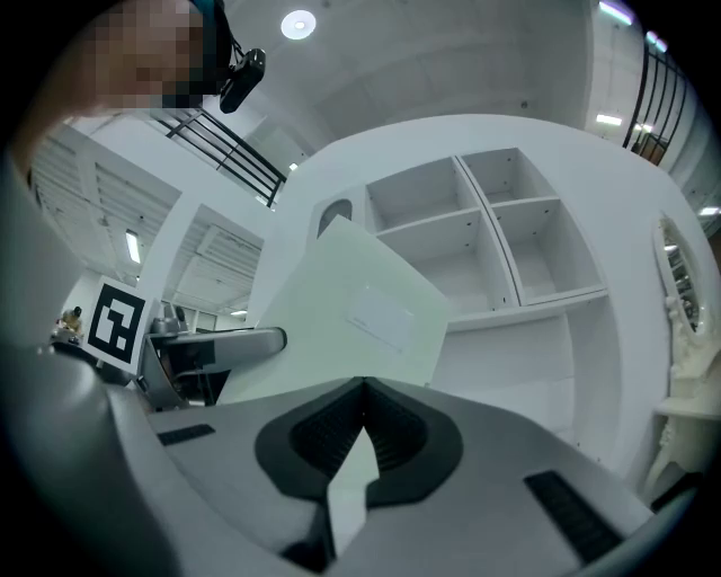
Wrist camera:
Question: Which one's nearer, the surface at [314, 335] or the surface at [249, 228]?
Answer: surface at [314, 335]

Question: Which one's nearer, the surface at [319, 335] or the surface at [468, 351]?
Answer: surface at [319, 335]

Question: Which one's nearer, the surface at [254, 285] or the surface at [394, 232]?
Answer: surface at [394, 232]

Question: What distance separates the surface at [314, 335] from the surface at [249, 228] in inches?
Answer: 75.7

Question: Could you work out the distance between the surface at [394, 232] and the surface at [325, 304] in inches?
Answer: 17.7

Question: Measure the straight-line distance from the surface at [319, 335] to the surface at [254, 285]. Measure in inches.
Answer: 66.2

